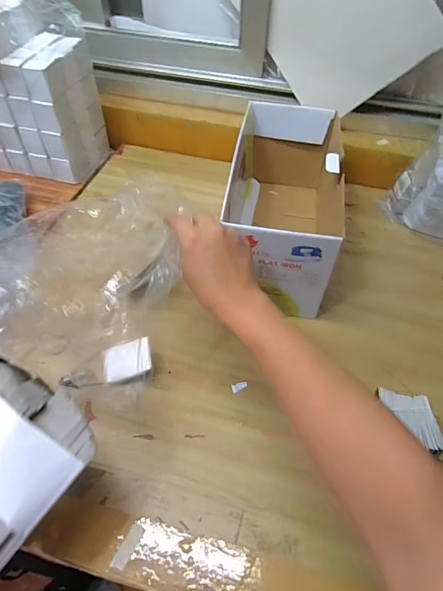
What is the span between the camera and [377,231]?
0.591 meters

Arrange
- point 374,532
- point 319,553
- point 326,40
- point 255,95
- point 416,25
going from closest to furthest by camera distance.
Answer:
point 374,532, point 319,553, point 416,25, point 326,40, point 255,95

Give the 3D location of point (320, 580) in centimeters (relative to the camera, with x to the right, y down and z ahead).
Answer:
(8.0, 23.0, 32.6)

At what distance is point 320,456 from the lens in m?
0.277

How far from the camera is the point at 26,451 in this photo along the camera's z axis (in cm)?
25.4

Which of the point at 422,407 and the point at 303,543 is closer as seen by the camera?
the point at 303,543

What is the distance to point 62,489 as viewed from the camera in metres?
0.262

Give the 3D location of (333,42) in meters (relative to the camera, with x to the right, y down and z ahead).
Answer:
(0.159, -0.361, 0.575)

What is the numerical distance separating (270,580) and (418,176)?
1.752ft

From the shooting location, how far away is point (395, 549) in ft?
0.757

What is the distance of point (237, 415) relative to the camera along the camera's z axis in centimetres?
41.4

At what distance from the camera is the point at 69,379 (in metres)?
0.426

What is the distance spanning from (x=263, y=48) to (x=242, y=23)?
47 millimetres

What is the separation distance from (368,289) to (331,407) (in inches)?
11.89

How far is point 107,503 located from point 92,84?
0.608 m

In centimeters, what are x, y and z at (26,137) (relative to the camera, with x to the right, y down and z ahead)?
(-30.0, -24.3, 62.3)

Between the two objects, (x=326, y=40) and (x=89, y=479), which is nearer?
(x=89, y=479)

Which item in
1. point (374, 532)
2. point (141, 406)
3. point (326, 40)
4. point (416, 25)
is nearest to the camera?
point (374, 532)

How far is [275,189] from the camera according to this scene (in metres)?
0.657

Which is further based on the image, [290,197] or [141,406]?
[290,197]

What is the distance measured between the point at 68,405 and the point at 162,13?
0.652 meters

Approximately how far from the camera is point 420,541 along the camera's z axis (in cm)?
22.4

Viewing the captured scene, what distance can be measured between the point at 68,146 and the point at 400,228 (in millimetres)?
520
